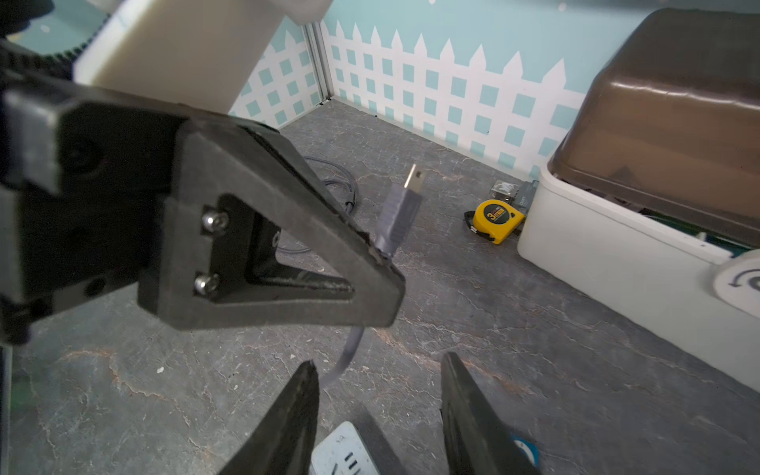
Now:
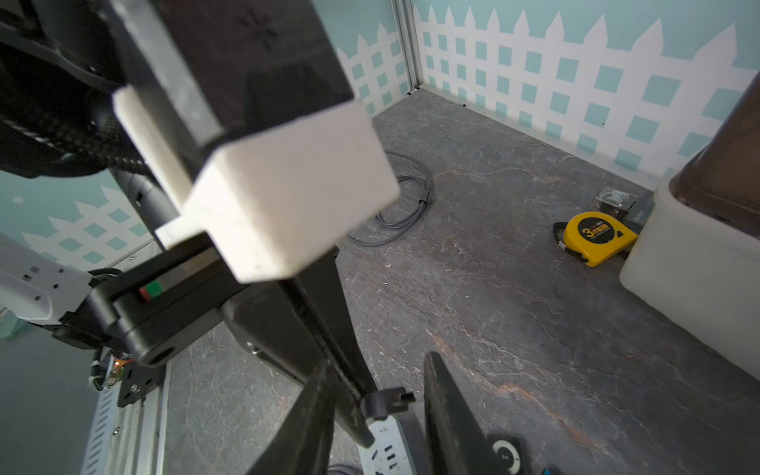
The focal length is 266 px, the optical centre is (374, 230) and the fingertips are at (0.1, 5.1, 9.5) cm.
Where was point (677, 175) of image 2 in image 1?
[551, 159]
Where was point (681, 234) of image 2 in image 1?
[559, 203]
